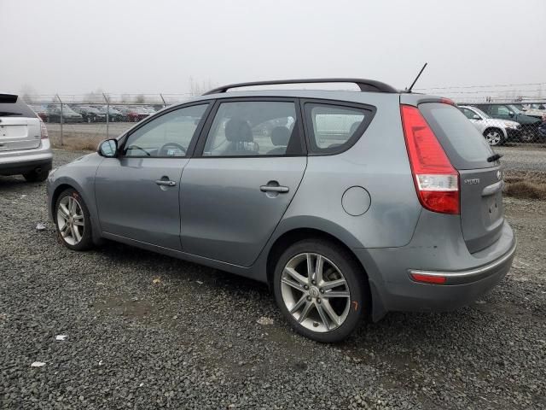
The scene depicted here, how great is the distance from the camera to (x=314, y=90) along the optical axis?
309 centimetres

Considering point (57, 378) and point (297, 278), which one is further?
point (297, 278)

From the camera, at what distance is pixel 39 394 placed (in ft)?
7.64

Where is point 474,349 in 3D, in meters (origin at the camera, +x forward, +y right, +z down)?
(2.88, 1.29, 0.93)

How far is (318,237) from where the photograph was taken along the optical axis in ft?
9.23

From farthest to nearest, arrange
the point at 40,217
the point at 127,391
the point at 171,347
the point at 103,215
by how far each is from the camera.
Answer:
the point at 40,217 > the point at 103,215 > the point at 171,347 > the point at 127,391

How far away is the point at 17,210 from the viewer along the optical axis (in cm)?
621

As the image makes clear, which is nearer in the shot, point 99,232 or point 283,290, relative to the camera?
point 283,290

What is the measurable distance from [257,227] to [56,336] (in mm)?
1458

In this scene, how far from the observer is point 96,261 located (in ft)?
14.0

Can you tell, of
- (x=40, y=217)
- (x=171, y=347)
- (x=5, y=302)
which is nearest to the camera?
(x=171, y=347)

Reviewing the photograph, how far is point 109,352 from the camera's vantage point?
2723 mm

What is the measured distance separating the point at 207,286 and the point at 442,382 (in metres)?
1.97

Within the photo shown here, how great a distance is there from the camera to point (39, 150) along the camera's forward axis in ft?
25.3

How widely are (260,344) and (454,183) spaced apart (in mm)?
1535

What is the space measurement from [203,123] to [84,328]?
1709mm

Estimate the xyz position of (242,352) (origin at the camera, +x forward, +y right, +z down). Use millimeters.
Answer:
(2787, -188, 911)

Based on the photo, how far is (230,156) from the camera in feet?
10.8

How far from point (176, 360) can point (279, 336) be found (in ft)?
2.31

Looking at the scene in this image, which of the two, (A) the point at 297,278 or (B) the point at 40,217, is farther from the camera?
(B) the point at 40,217

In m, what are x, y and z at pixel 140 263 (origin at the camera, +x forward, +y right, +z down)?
(4.29, -1.27, 0.56)

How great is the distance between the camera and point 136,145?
4020 millimetres

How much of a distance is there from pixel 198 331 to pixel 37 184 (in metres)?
6.57
